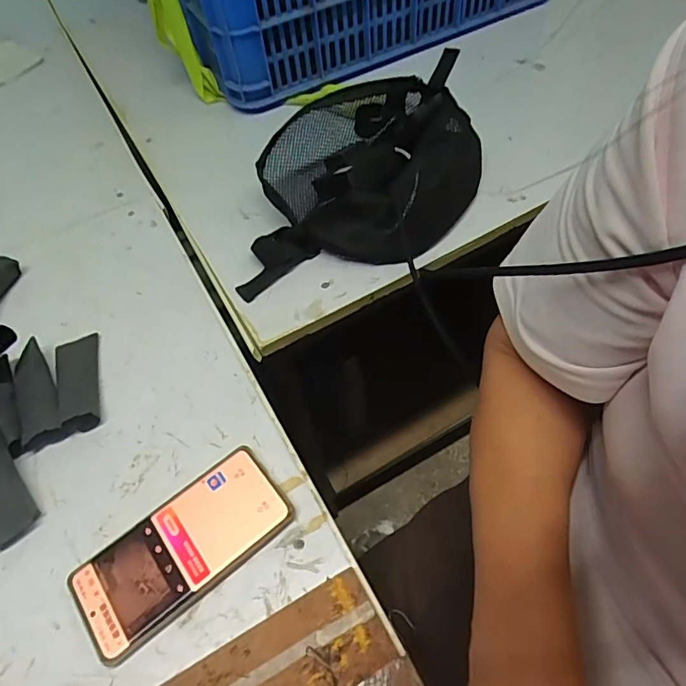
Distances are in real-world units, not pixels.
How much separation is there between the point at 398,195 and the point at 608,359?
1.002ft

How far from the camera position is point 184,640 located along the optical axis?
35.0 cm

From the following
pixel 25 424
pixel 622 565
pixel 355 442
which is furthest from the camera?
pixel 355 442

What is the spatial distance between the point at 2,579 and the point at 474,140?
606 mm

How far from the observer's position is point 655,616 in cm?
26.4

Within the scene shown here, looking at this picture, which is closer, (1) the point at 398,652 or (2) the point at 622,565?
(2) the point at 622,565

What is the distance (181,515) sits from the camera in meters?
0.388

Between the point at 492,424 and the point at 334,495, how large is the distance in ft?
2.487

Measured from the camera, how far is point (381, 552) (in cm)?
46.0

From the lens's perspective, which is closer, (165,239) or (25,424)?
(25,424)

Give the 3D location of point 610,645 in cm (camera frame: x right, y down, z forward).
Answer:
(15.9, 18.0, 29.7)

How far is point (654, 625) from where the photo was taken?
26.5 cm

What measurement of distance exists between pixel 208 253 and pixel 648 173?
0.457 m

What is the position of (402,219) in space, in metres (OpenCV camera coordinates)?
(0.059, -0.124, 0.501)

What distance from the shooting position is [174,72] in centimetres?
73.2

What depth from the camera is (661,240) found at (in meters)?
0.195

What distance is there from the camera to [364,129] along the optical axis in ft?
2.016

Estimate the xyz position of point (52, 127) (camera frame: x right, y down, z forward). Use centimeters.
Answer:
(-41.4, -30.7, 71.4)

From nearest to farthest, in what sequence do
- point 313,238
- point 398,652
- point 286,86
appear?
1. point 398,652
2. point 313,238
3. point 286,86

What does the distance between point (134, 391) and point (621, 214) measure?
1.382 feet

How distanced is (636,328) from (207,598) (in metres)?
0.331

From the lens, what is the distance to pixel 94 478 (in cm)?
42.6

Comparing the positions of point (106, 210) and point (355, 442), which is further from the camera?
point (355, 442)
